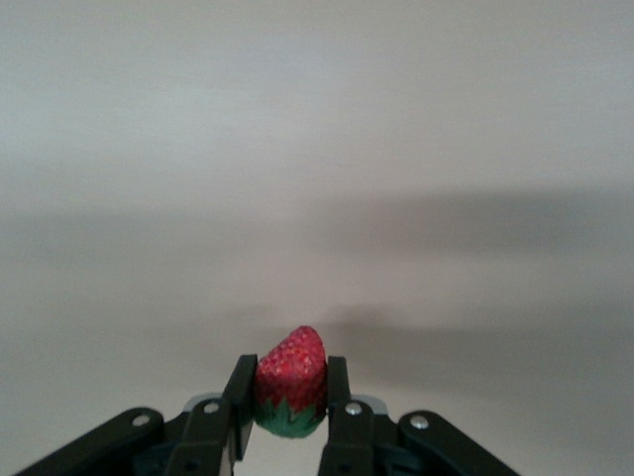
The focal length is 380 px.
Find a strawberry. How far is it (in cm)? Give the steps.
Pixel: (289, 384)
Opposite edges: (290, 333), (290, 437)
Apparent size = 437 - 333 = 104 px
Physical size: about 3.7 cm
Depth = focal length * physical size / apparent size = 380 * 3.7 / 104 = 13.5 cm
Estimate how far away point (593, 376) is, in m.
0.194
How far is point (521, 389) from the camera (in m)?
0.201
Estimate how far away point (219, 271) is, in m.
0.212
